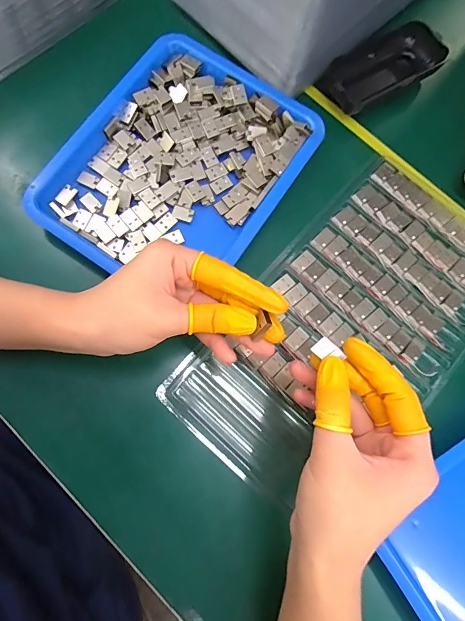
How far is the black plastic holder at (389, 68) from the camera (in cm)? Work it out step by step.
Opposite edges: (325, 96), (438, 37)
Real size ≈ 11.8 cm
Size in the image = √((438 − 325)² + (96 − 37)²) = 127 px
Focal length ≈ 380 px
Depth = focal length × real size ÷ size in the image = 380 × 11.8 ÷ 127 = 35.3 cm
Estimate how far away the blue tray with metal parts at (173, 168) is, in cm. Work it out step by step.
Opposite edges: (241, 68), (100, 268)
Real size ≈ 21.1 cm
Size in the image = √((241 − 100)² + (268 − 68)²) = 245 px
Depth = focal length × real size ÷ size in the image = 380 × 21.1 ÷ 245 = 32.7 cm
